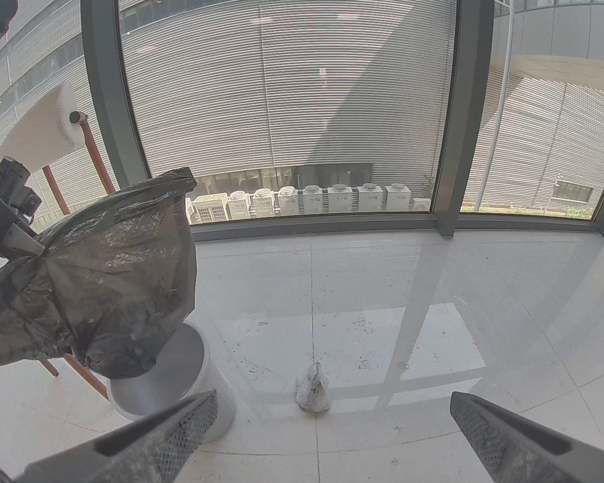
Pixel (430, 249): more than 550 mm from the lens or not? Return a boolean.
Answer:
True
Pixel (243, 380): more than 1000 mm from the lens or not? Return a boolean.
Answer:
False
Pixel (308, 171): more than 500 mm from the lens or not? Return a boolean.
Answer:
True
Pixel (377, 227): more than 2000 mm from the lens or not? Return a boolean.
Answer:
False
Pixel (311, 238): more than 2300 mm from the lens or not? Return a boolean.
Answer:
False
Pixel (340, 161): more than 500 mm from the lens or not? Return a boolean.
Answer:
True
